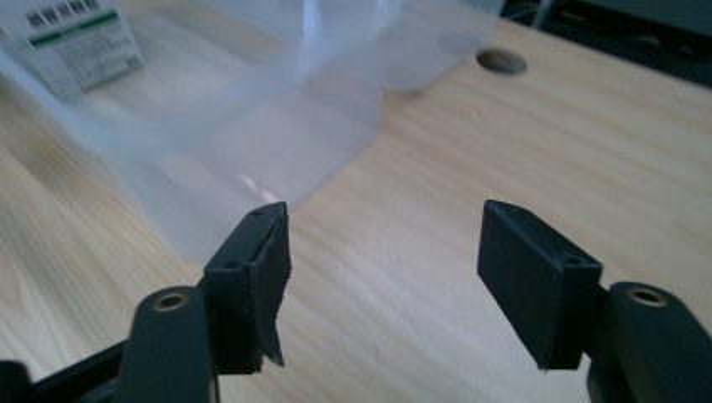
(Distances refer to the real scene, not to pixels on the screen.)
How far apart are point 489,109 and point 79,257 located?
0.995 feet

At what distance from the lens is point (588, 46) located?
167.6cm

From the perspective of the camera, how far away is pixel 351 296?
19.5cm

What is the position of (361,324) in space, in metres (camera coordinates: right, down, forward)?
(0.003, 0.063, 0.186)

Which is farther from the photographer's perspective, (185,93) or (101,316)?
(185,93)

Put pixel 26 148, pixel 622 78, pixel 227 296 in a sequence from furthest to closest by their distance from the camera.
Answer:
pixel 622 78
pixel 26 148
pixel 227 296

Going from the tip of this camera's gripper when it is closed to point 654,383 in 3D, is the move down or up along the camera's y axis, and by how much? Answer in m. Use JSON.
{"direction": "down", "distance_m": 0.018}

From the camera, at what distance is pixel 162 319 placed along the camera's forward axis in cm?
6.1

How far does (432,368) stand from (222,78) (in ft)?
0.916

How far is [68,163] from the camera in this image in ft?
0.809

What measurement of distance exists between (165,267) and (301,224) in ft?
0.259

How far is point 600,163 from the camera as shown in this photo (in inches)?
10.50

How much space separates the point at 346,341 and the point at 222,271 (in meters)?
0.127

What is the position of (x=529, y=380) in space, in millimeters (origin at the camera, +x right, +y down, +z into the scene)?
(83, 85, 172)

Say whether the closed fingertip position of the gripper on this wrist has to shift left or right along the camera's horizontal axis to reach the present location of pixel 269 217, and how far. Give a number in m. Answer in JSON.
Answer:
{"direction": "left", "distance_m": 0.030}

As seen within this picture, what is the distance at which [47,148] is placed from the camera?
0.836 feet

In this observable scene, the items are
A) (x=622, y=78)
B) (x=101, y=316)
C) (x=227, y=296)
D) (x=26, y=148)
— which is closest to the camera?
(x=227, y=296)

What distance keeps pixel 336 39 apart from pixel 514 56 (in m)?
0.261

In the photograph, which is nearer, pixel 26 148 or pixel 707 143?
pixel 26 148

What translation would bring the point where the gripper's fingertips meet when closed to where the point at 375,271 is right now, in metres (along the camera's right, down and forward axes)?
(0.002, 0.033, 0.093)

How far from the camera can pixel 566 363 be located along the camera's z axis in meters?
0.073

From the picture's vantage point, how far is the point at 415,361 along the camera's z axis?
0.576ft

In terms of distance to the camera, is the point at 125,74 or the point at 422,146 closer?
the point at 422,146

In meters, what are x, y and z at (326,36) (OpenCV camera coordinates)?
(-0.013, -0.077, 0.170)

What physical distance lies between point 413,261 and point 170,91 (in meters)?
0.243

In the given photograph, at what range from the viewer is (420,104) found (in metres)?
0.303

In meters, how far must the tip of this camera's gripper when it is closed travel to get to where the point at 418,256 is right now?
0.107
